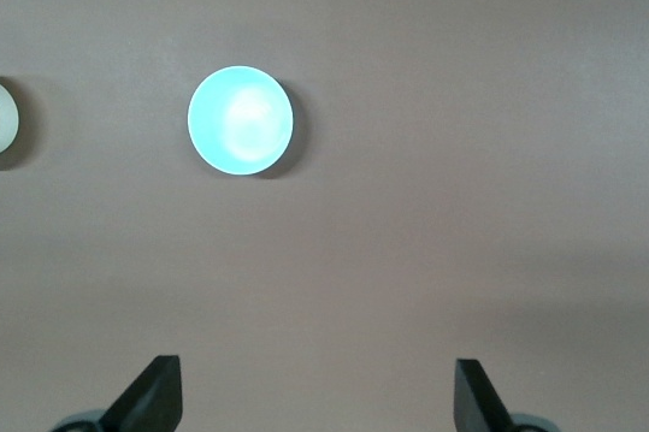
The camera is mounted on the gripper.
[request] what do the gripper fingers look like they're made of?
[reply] probably black plastic or metal
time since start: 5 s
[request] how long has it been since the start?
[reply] it's been 5 seconds since the start.
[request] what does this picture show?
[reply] a light blue bowl sits on a plain greyish surface, with part of another pale round object at the left edge and two dark gripper fingers at the bottom.
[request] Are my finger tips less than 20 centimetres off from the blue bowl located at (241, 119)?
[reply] No
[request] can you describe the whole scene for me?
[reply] the camera is looking at a mostly empty, plain grey-beige surface. a shiny light blue bowl is in the upper left part of the view, and a pale rounded object is cut off by the left edge. two dark gripper fingers poke in from the bottom, with nothing between them.
